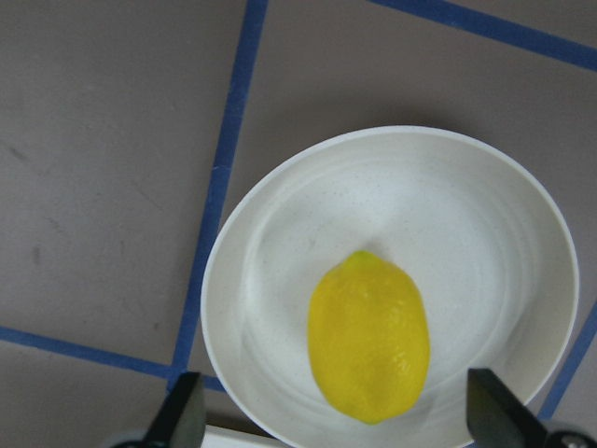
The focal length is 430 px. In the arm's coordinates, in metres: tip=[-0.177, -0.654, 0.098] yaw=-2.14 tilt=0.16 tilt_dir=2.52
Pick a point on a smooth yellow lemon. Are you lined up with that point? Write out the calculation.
Smooth yellow lemon: pixel (368, 336)
Where the gripper would land: (327, 328)
Gap right in the image ~ 0.017 m
Gap up in the image ~ 0.001 m
Image right, in the arm's axes = (cos(yaw), sin(yaw)) = (cos(-2.14), sin(-2.14)) = (-0.539, -0.842)
Image up, in the arm's axes = (-sin(yaw), cos(yaw)) = (0.842, -0.539)
Move = gap right * image right + gap up * image up = 0.017 * (-0.539, -0.842) + 0.001 * (0.842, -0.539) = (-0.008, -0.015) m
Goal = tip + move = (-0.177, -0.654) + (-0.008, -0.015) = (-0.185, -0.669) m
Distance to move = sqrt((-0.008)**2 + (-0.015)**2) = 0.017 m
Lined up (within 0.02 m)? 0.017 < 0.02, so yes
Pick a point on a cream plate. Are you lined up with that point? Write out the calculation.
Cream plate: pixel (279, 281)
Where the gripper would land: (327, 328)
Gap right in the image ~ -0.026 m
Gap up in the image ~ 0.004 m
Image right, in the arm's axes = (cos(yaw), sin(yaw)) = (cos(-2.14), sin(-2.14)) = (-0.539, -0.842)
Image up, in the arm's axes = (-sin(yaw), cos(yaw)) = (0.842, -0.539)
Move = gap right * image right + gap up * image up = -0.026 * (-0.539, -0.842) + 0.004 * (0.842, -0.539) = (0.017, 0.020) m
Goal = tip + move = (-0.177, -0.654) + (0.017, 0.020) = (-0.160, -0.634) m
Distance to move = sqrt(0.017**2 + 0.020**2) = 0.026 m
Lined up (within 0.02 m)? 0.026 >= 0.02, so no
